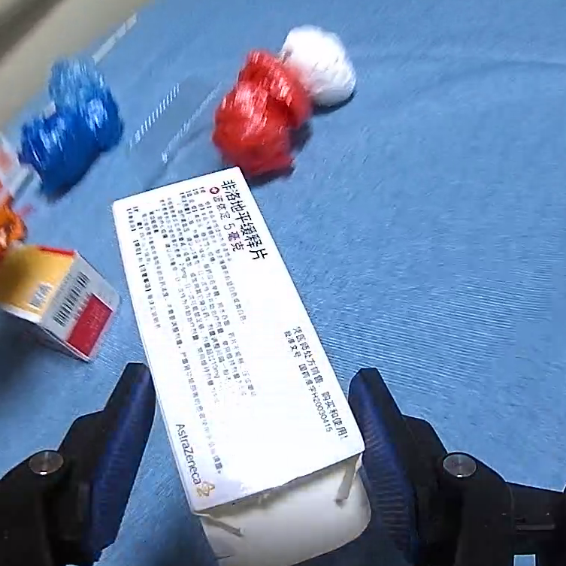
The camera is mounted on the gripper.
**Tell me the distance between the blue crumpled bag at (71, 132) and the white wad at (321, 67).
1: 42cm 2: 22cm 3: 12cm**
2

**Hey, how wide's the long white medicine box at (225, 316)?
1: 9cm 2: 4cm 3: 20cm**
2

**Tell me the distance between the camera and the white wad at (321, 67).
1: 27cm 2: 15cm 3: 8cm**
1

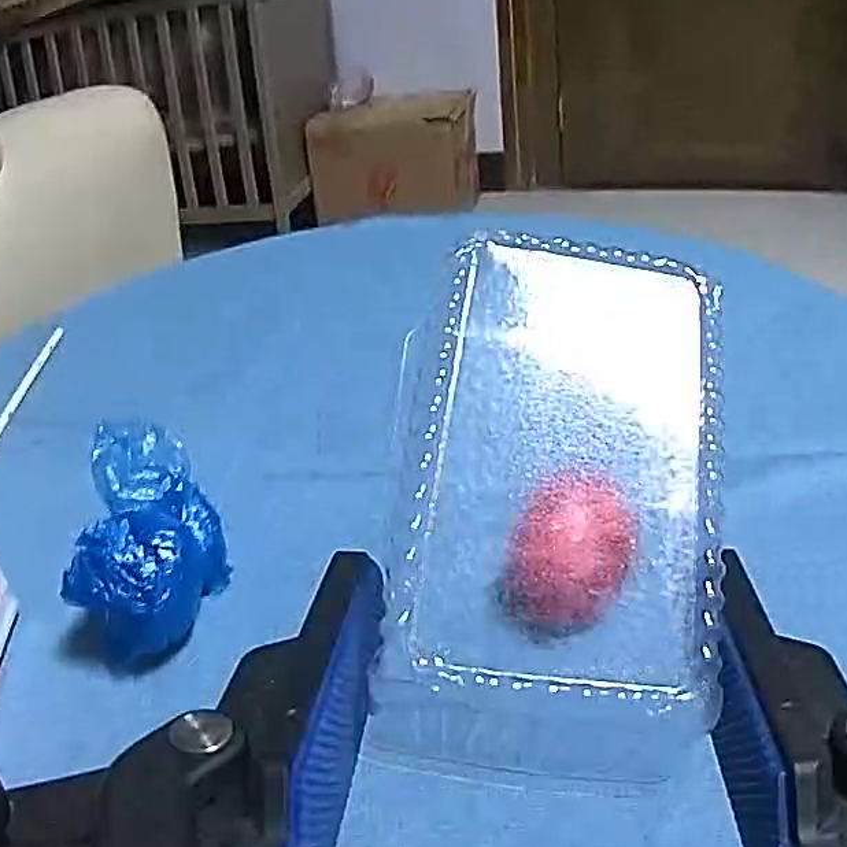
**Tell me the distance between the crumpled blue wrapper at (145, 548) and the red foil ball at (573, 548).
1: 8cm 2: 35cm 3: 16cm 4: 74cm**
2

**Tell me the distance between the camera and the crumpled blue wrapper at (145, 548).
1: 38cm 2: 61cm**
1

